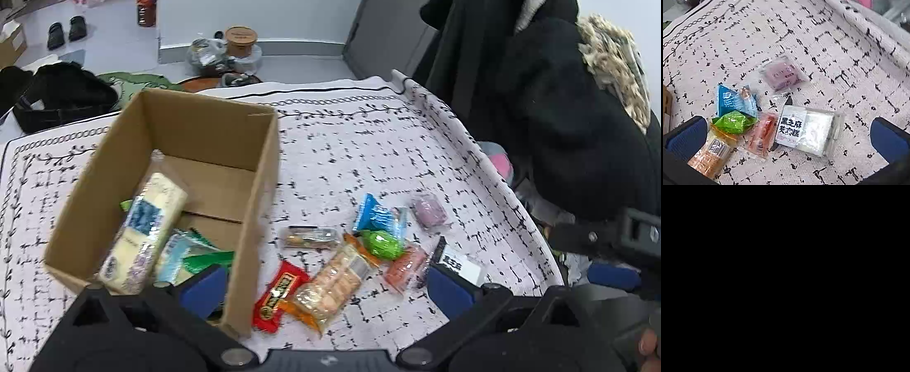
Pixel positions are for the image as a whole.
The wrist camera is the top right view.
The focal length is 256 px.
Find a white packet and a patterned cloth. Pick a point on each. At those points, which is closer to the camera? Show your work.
White packet: pixel (803, 129), depth ~ 28.0 cm
Patterned cloth: pixel (766, 23), depth ~ 41.4 cm
Depths: 28.0 < 41.4
Closer: white packet
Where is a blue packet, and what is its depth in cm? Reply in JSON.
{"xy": [732, 100], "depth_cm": 32.8}
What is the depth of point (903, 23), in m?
0.358
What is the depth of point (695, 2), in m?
1.256
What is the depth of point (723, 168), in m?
0.310
